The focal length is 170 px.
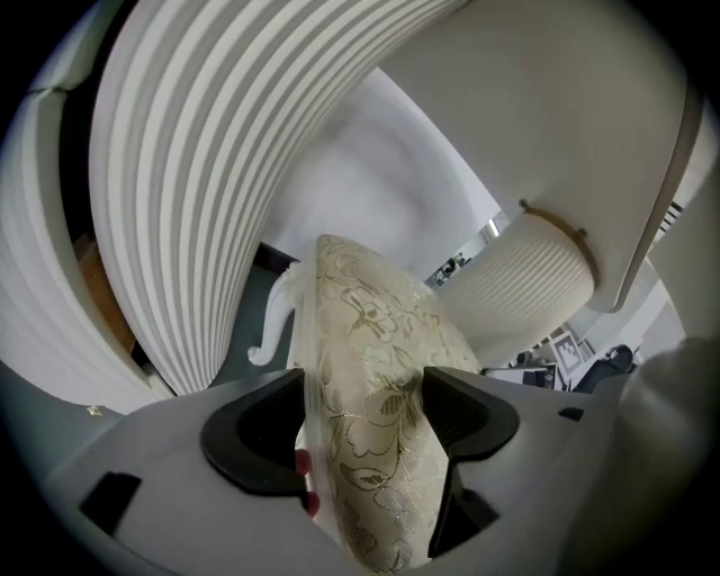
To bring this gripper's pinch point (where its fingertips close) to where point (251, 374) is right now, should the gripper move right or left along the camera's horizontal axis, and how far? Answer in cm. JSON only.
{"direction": "left", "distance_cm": 29.4}

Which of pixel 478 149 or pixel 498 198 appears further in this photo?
pixel 498 198

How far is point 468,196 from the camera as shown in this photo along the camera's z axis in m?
0.557

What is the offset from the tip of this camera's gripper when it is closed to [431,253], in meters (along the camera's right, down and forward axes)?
(0.281, -0.198, 0.602)

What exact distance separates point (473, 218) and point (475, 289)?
450 mm

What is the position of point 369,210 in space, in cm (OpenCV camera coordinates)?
(1.4, -25.9, 55.4)

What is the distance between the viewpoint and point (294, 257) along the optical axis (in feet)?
2.017

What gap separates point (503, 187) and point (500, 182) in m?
0.015

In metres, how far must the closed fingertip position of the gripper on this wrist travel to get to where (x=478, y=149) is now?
0.503

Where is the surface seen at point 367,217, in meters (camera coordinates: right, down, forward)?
(0.007, -0.240, 0.567)

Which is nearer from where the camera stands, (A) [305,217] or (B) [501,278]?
(B) [501,278]

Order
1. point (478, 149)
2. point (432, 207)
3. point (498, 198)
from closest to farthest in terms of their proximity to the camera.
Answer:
point (478, 149)
point (498, 198)
point (432, 207)

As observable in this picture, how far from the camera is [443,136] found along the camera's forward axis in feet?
1.336

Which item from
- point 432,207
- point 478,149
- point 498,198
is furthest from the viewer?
point 432,207

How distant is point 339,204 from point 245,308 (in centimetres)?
44.3

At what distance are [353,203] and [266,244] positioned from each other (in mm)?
345

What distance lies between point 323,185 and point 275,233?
236mm

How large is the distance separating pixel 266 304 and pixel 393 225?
1.713ft

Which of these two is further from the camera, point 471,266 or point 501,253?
point 471,266

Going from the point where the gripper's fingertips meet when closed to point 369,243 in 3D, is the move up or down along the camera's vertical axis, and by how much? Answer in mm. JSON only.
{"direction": "up", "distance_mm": 217}

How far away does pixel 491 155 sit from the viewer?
28.1 centimetres

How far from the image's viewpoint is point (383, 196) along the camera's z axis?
1.725ft

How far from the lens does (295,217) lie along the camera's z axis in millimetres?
522

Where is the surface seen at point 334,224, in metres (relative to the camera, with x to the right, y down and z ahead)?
(-0.106, -0.215, 0.564)

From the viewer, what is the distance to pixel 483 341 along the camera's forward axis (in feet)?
1.055

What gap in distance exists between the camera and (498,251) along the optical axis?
0.334m

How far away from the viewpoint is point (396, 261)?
2.331 feet
